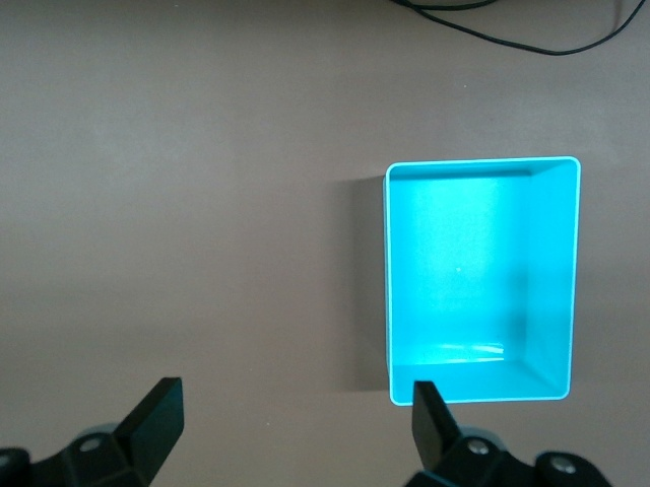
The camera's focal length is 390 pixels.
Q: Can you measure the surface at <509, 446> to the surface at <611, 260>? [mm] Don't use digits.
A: Three hundred forty-one millimetres
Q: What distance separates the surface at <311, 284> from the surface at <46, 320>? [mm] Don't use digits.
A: Four hundred twenty-five millimetres
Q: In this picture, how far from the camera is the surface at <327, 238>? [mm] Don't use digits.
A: Five hundred ninety-five millimetres
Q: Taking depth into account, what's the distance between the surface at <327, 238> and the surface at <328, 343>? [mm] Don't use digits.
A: One hundred sixty-six millimetres
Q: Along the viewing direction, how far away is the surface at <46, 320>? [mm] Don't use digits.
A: Six hundred seventeen millimetres
